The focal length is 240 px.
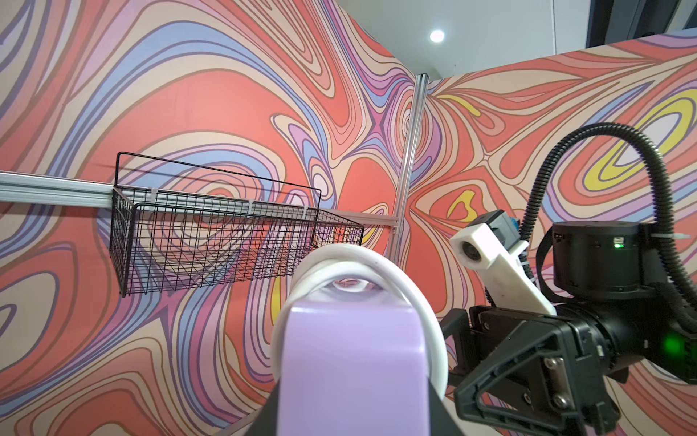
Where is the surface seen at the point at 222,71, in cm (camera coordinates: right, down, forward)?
(-23.7, -24.9, 45.2)

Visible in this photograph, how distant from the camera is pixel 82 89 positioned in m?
0.325

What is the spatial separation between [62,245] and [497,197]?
3.024ft

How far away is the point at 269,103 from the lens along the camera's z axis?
0.528 m

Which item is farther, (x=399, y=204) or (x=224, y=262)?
(x=399, y=204)

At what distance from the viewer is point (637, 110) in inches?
21.57

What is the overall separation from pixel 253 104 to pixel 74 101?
255 mm

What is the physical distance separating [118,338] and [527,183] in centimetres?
94.8

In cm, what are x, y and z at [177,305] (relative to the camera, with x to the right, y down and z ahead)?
(-32.1, 15.7, 45.1)

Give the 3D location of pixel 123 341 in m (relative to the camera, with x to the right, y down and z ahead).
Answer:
(-0.370, 0.193, 0.396)

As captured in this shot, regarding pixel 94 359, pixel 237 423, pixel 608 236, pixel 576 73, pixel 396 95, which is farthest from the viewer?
pixel 396 95

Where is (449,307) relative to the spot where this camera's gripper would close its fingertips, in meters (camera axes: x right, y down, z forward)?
(0.324, 0.232, 0.696)

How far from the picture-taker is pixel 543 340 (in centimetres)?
16.0

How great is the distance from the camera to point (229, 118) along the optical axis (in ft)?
1.552

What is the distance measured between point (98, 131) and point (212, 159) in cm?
15.1

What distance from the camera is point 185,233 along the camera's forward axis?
0.439 m

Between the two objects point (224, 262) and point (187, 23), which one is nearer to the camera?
point (187, 23)

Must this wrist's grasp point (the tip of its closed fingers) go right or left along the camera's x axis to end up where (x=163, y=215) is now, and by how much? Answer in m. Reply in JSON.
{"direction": "left", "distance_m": 0.314}

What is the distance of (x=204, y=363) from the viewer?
1.647 feet

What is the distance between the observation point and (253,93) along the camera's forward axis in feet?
1.636

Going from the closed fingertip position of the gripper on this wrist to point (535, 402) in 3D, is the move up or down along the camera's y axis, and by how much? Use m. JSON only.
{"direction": "down", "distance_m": 0.068}

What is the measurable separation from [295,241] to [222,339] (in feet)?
0.820

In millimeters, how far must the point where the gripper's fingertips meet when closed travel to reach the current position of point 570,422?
164

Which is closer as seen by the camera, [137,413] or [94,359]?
[94,359]

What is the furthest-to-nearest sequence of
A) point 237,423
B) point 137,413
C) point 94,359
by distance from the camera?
point 237,423, point 137,413, point 94,359

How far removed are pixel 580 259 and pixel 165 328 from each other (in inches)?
23.34

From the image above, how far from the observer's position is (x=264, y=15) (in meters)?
0.494
